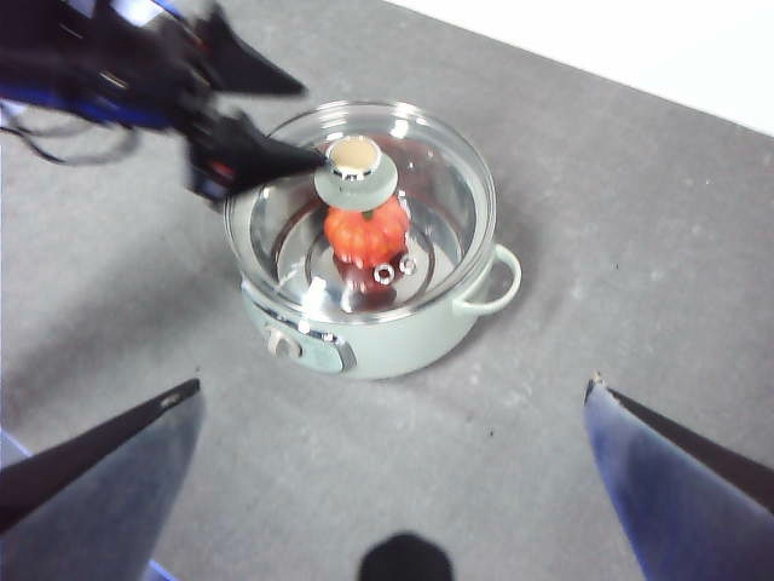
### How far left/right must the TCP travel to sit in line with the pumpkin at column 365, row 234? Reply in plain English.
Measured sideways from the fingers, the position of the pumpkin at column 365, row 234 is 2.8cm to the left.

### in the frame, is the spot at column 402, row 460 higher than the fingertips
No.

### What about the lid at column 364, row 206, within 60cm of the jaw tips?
yes

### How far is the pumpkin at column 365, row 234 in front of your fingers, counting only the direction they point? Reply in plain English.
The fingertips would draw even with the pumpkin at column 365, row 234 after a forward move of 37.6cm.

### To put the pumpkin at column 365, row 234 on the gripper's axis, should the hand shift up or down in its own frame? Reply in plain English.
In the gripper's frame, pointing straight at the pumpkin at column 365, row 234 requires the gripper to move down.

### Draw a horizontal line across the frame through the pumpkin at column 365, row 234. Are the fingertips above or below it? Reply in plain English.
In the frame, the fingertips are below the pumpkin at column 365, row 234.

